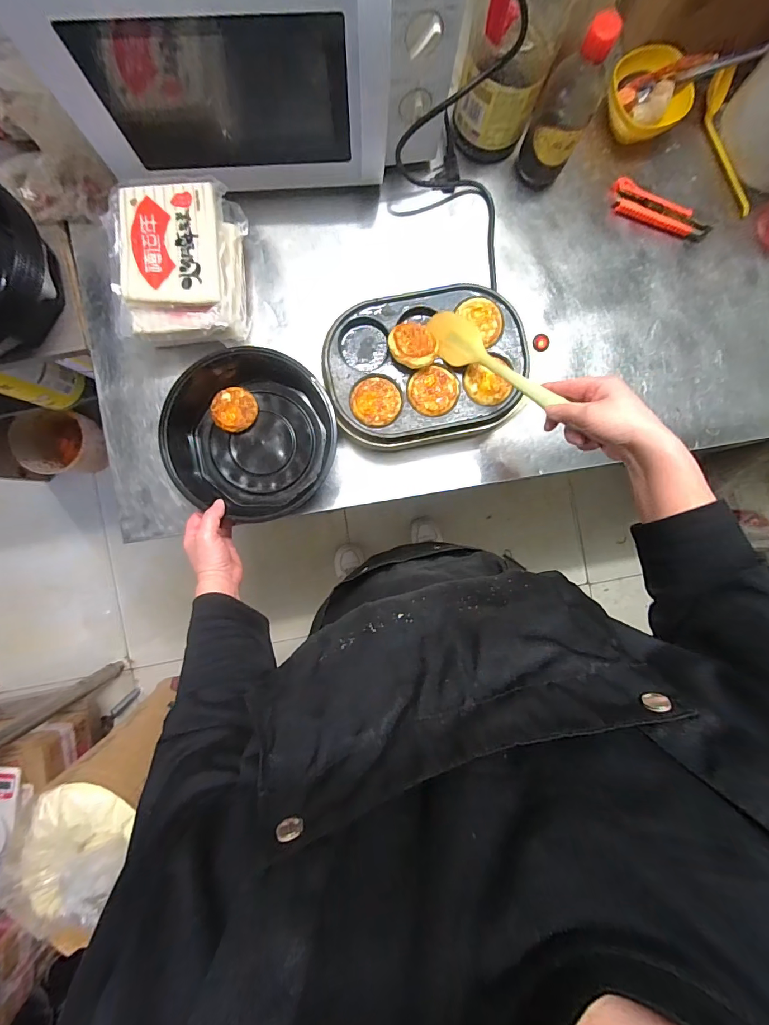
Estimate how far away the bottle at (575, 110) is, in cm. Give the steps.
Opposite edges: (615, 8), (525, 187)
True size across the line of sight ≈ 25.6 cm
Apparent size = √((615 − 525)² + (187 − 8)²) = 200 px
Focal length ≈ 400 px
Depth = focal length × true size / apparent size = 400 × 25.6 / 200 = 51.2 cm
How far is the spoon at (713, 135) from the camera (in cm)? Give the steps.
Opposite edges: (724, 68), (741, 218)
True size across the line of sight ≈ 22.3 cm
Apparent size = √((741 − 724)² + (218 − 68)²) = 151 px
Depth = focal length × true size / apparent size = 400 × 22.3 / 151 = 59.1 cm
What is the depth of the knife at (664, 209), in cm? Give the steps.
Opposite edges: (610, 189), (705, 236)
True size across the line of sight ≈ 15.8 cm
Apparent size = √((705 − 610)² + (236 − 189)²) = 106 px
Depth = focal length × true size / apparent size = 400 × 15.8 / 106 = 59.6 cm
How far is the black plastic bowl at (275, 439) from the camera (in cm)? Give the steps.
Opposite edges: (158, 435), (337, 435)
True size across the line of sight ≈ 24.7 cm
Apparent size = 337 − 158 = 179 px
Depth = focal length × true size / apparent size = 400 × 24.7 / 179 = 55.2 cm
